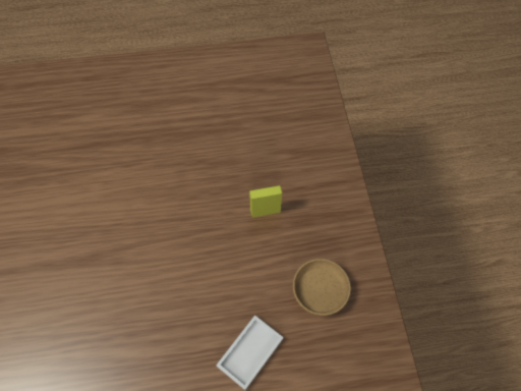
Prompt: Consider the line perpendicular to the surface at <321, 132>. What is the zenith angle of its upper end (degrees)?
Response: 0

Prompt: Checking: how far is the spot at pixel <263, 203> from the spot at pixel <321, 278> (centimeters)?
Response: 13.3

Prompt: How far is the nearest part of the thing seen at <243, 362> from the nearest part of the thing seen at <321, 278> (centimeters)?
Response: 4.6

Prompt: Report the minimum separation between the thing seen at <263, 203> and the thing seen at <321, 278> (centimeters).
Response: 9.2

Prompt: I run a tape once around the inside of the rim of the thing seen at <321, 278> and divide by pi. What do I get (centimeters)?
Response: 7.4

